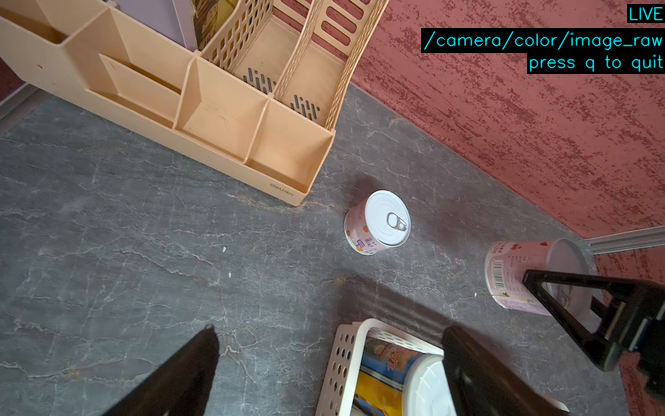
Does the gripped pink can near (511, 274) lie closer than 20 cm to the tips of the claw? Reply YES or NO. NO.
